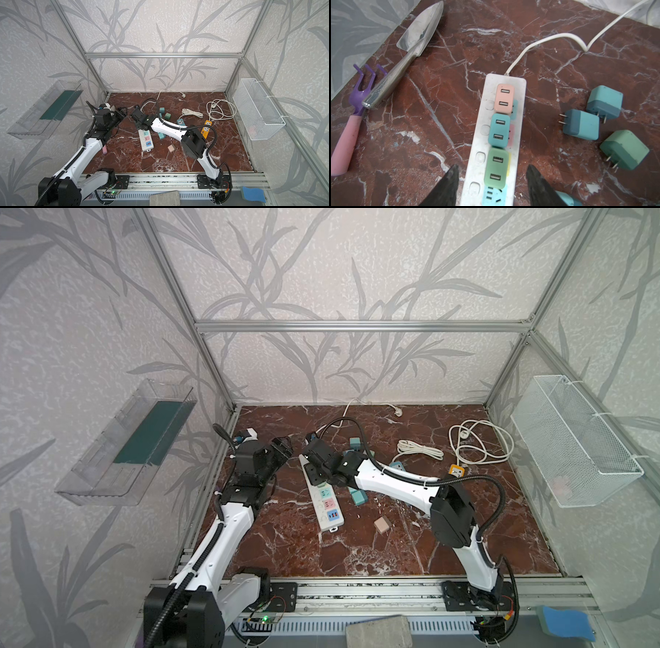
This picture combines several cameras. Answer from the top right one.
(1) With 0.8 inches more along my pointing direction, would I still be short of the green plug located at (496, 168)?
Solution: yes
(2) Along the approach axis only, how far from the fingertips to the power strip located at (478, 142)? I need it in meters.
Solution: 0.085
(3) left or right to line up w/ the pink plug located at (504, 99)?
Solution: right
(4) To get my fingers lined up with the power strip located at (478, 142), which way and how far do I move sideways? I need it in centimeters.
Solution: left by 2.3
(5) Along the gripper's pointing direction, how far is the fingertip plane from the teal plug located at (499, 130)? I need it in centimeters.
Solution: 6.1
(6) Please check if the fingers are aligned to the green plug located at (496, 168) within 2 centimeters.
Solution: no
